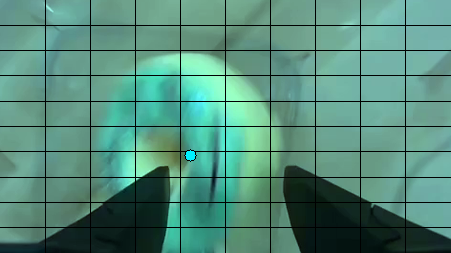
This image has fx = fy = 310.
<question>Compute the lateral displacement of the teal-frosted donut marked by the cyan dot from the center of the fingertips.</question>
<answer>Left 0.6 inches</answer>
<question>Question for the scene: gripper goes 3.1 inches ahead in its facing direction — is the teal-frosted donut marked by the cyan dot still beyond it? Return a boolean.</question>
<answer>False</answer>
